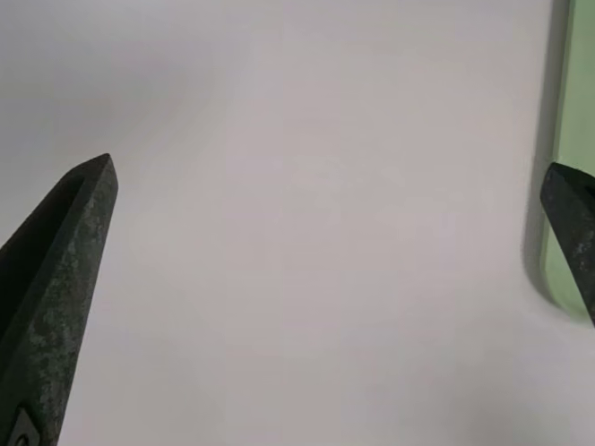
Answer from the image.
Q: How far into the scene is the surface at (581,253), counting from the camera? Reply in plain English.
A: From the viewpoint of this photo, the surface at (581,253) is 109 millimeters away.
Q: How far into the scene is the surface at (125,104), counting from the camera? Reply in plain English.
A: From the viewpoint of this photo, the surface at (125,104) is 341 millimeters away.
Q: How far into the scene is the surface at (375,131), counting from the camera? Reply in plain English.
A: From the viewpoint of this photo, the surface at (375,131) is 346 millimeters away.
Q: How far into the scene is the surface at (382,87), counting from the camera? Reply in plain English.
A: From the viewpoint of this photo, the surface at (382,87) is 347 millimeters away.
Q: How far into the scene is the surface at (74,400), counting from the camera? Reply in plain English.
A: From the viewpoint of this photo, the surface at (74,400) is 336 millimeters away.
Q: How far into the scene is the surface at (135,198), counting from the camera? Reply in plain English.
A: From the viewpoint of this photo, the surface at (135,198) is 340 millimeters away.
